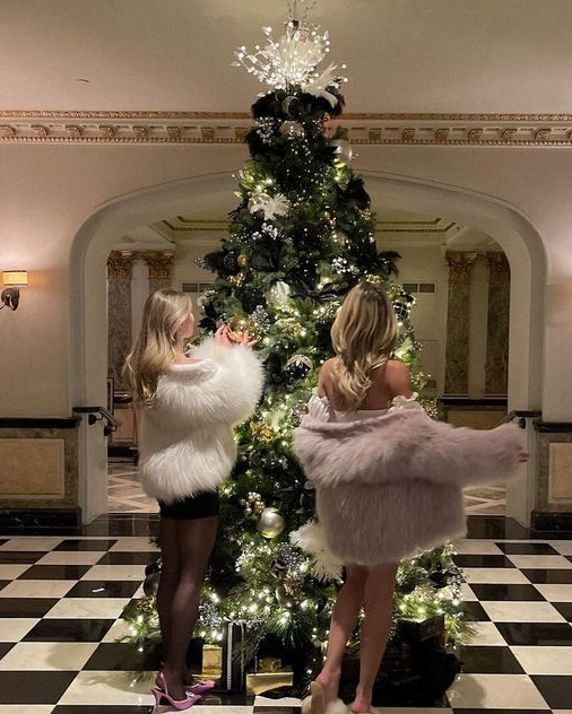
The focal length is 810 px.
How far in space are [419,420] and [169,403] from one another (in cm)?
97

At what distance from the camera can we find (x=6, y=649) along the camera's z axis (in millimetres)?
3999

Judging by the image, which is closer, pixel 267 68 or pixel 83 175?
pixel 267 68

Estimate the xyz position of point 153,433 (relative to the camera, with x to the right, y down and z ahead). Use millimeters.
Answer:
(-535, 309, 3254)

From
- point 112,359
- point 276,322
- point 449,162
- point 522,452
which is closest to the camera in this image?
point 522,452

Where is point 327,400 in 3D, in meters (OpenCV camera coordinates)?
(0.16, 0.16, 3.03)

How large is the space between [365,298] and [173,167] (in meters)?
4.04

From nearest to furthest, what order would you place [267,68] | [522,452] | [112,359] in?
1. [522,452]
2. [267,68]
3. [112,359]

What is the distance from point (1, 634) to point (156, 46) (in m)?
3.36

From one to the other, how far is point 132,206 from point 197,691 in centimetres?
430

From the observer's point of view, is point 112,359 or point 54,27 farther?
point 112,359

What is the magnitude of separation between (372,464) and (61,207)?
14.9 feet

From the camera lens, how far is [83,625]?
434cm

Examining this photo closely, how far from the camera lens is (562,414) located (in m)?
6.52

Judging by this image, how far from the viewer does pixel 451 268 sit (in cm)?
1126

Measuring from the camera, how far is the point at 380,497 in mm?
2875

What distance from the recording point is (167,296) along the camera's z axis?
3167mm

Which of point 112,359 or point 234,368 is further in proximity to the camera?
point 112,359

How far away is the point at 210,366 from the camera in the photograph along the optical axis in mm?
3174

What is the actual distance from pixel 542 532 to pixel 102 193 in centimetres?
449

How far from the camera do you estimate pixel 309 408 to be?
10.2 ft

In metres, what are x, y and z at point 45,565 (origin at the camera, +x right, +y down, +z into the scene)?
(-1.66, 1.44, 5.56)

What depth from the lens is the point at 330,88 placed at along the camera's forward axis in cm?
395
